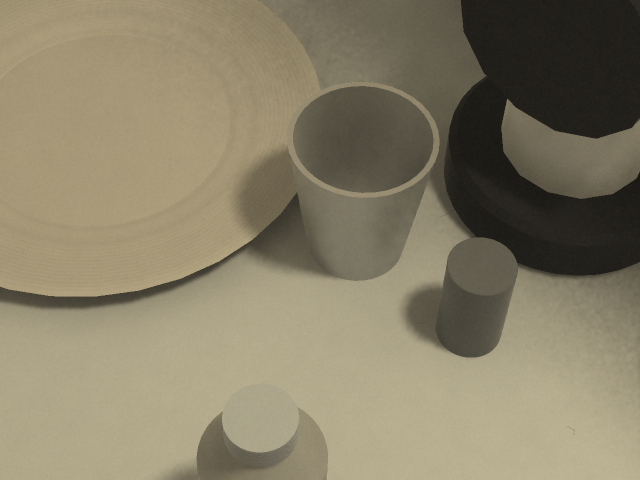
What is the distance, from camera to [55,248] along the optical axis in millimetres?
634

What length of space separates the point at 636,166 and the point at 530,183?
56mm

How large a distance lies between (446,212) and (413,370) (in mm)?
104

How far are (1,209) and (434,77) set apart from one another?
0.882ft

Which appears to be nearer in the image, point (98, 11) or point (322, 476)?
point (322, 476)

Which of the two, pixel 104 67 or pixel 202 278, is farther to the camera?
pixel 104 67

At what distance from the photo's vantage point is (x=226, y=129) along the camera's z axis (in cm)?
69.4

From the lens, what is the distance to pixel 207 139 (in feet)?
2.262

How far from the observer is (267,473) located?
0.468 m

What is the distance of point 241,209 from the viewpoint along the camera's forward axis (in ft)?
2.128

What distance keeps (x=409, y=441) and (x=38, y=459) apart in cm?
18.0

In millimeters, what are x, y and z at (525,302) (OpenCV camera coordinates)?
(109, 33, 632)

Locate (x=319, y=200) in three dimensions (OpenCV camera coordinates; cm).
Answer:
(0.0, -1.9, 57.7)

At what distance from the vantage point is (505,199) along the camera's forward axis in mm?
628

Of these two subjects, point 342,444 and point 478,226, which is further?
point 478,226

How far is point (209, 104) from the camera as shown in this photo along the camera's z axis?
706 millimetres

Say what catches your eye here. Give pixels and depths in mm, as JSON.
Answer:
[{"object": "cylinder", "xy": [475, 296], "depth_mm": 565}, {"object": "bottle", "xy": [262, 439], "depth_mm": 458}]

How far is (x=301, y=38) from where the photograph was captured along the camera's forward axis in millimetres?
745
